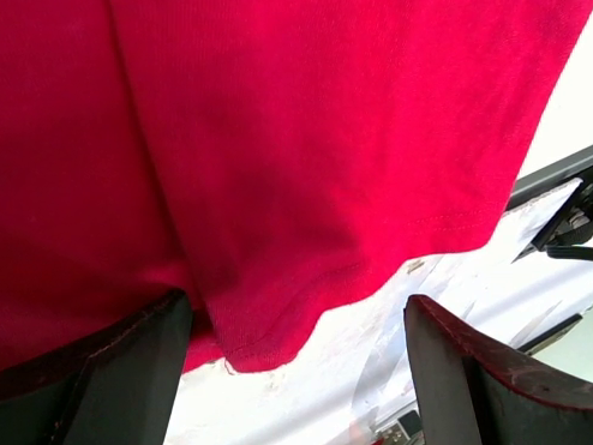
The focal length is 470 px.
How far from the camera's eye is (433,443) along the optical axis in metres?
0.11

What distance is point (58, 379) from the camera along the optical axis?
8.0 centimetres

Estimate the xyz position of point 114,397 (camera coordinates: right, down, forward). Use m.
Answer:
(-0.038, 0.036, 0.096)

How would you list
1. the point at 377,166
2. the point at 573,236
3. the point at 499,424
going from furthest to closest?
the point at 573,236
the point at 377,166
the point at 499,424

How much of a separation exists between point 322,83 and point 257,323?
0.272 feet

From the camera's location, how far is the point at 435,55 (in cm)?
12.9

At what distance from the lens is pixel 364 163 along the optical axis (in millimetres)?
142

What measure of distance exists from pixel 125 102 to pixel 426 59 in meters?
0.08

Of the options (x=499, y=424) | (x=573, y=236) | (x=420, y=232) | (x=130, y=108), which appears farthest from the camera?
(x=573, y=236)

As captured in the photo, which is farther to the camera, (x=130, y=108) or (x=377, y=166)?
(x=377, y=166)

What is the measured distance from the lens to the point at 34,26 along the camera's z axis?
0.08 meters

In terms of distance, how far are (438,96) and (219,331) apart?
0.10 meters

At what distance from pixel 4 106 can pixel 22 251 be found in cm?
3.8

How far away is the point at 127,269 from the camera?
129 millimetres

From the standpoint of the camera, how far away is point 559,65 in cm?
15.1

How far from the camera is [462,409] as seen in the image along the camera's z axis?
88mm

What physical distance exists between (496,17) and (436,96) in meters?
0.03

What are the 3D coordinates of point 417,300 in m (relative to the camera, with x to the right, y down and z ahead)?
(0.034, 0.022, 0.133)

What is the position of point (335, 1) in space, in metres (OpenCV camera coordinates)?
(0.008, -0.046, 0.101)

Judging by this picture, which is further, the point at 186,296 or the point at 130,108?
the point at 186,296

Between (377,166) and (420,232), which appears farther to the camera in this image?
(420,232)

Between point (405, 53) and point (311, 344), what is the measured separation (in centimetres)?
15.6

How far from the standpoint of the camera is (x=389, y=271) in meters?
0.18
